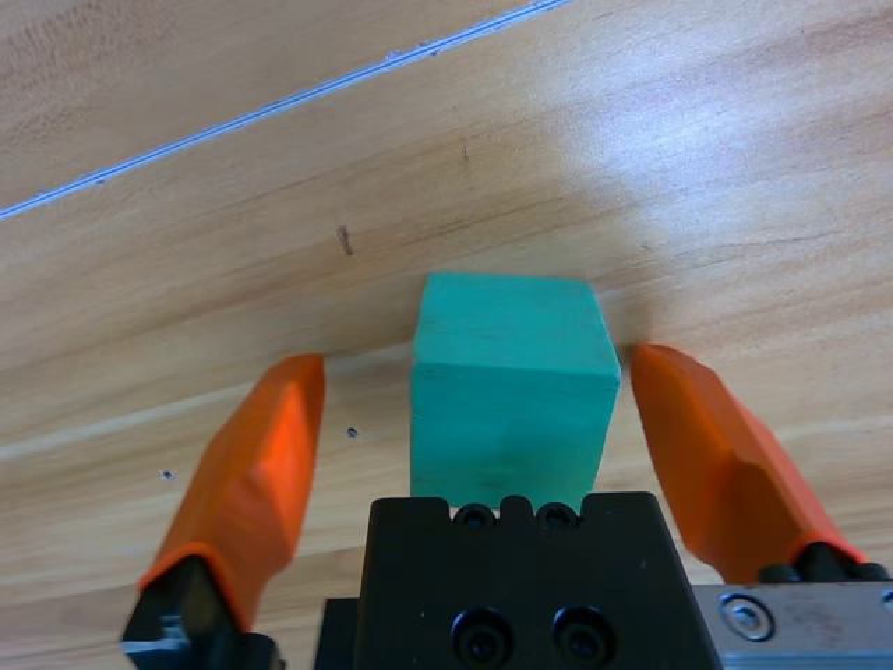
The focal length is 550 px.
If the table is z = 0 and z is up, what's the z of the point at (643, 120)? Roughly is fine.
0 cm
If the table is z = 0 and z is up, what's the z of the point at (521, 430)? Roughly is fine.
4 cm
